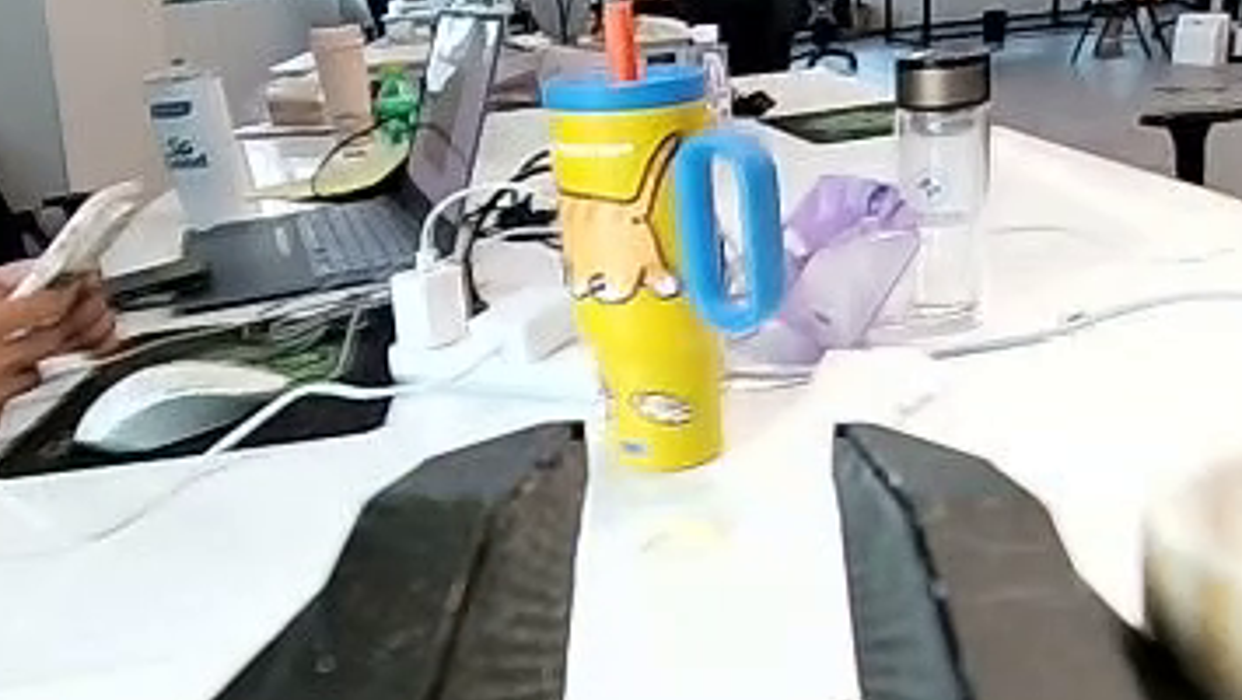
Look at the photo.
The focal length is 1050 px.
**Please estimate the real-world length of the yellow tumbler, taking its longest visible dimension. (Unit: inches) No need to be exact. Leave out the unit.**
8

